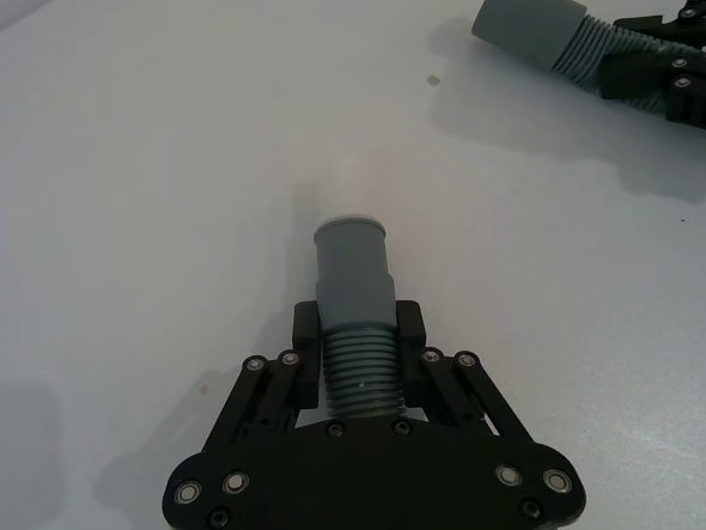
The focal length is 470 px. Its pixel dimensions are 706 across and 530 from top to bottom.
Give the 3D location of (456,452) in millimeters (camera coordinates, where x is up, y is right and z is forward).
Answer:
(-40, 22, 100)

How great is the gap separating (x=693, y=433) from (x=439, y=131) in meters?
0.146

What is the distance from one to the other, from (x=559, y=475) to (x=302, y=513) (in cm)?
5.2

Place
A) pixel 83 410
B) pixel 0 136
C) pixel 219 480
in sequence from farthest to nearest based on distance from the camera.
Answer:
pixel 0 136 → pixel 83 410 → pixel 219 480

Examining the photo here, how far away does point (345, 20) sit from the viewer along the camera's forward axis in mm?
233

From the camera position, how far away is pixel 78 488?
149mm

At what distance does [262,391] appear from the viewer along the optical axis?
0.139 metres

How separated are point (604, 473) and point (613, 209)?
101mm

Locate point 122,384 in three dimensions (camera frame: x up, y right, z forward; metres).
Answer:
(-0.042, -0.081, 0.163)

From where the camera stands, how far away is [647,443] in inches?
6.13

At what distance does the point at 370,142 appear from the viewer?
20.5 centimetres

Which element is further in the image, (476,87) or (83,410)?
(476,87)

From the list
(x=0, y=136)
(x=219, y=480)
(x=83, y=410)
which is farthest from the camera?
(x=0, y=136)

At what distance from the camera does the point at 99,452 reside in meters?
0.154

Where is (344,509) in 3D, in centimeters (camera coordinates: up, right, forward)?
(-4.5, -0.2, 8.7)

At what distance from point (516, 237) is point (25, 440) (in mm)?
192

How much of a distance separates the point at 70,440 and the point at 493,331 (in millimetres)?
151

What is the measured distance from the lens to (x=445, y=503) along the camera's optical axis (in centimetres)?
9.0

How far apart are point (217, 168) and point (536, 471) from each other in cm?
16.3

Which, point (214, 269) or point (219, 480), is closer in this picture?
point (219, 480)

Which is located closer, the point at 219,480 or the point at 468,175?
the point at 219,480

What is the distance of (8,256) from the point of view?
0.609 feet

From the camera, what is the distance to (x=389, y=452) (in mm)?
98
